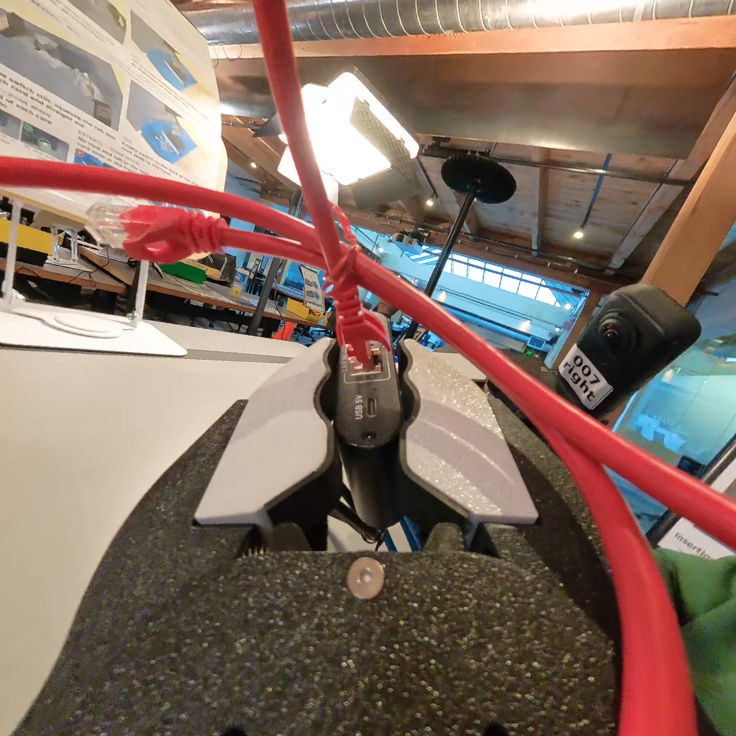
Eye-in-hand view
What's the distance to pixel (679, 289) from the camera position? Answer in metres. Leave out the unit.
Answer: 1.42
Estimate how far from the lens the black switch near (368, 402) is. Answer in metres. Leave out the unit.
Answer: 0.10
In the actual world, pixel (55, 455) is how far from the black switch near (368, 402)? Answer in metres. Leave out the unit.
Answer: 0.26
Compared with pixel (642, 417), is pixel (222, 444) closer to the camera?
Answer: Yep
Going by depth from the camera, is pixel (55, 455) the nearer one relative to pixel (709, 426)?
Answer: Yep
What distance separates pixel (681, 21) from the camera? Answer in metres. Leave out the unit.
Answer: 1.48
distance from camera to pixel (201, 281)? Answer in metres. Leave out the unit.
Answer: 2.19
